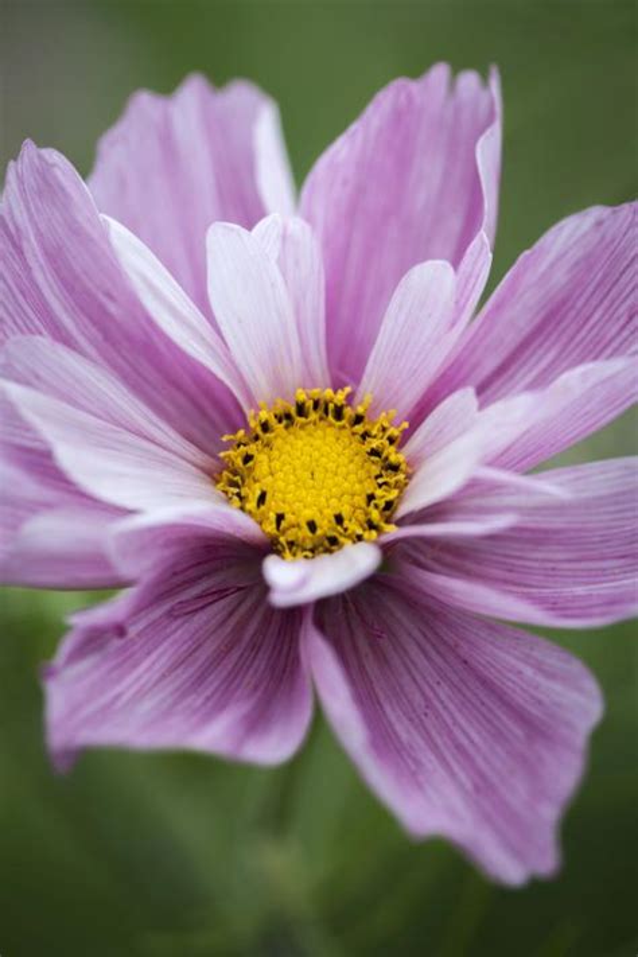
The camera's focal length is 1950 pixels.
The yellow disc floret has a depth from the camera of 159 millimetres.
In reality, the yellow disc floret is 15 millimetres wide.
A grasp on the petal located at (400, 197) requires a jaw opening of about 16 millimetres.
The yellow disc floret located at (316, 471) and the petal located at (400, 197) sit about 27 millimetres from each other.
